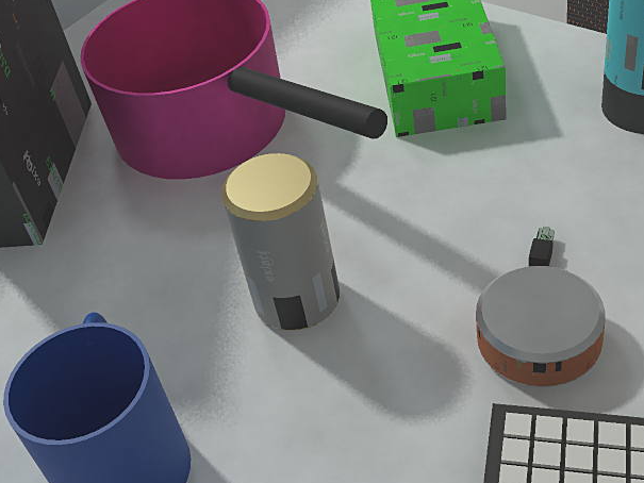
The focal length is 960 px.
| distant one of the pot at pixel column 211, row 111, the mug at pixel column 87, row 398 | The pot |
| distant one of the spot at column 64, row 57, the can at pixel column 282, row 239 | The spot at column 64, row 57 |
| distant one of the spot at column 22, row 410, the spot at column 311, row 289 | The spot at column 311, row 289 |
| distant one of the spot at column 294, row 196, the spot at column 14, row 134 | The spot at column 14, row 134 |
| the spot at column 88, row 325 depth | 61 cm |
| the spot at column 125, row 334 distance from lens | 60 cm |
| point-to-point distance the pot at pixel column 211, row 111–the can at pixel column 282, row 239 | 21 cm |
